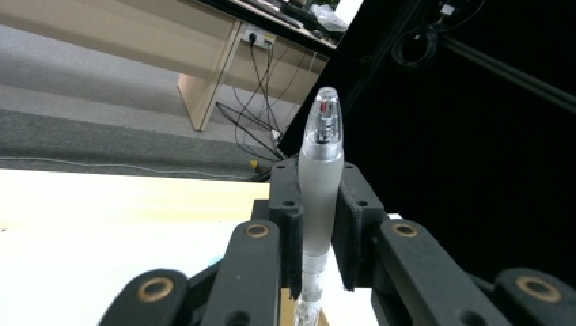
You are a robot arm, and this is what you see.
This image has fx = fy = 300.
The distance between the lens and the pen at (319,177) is 0.09 metres.
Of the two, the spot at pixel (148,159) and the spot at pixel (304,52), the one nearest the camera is the spot at pixel (148,159).
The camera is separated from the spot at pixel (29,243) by 0.25 metres.
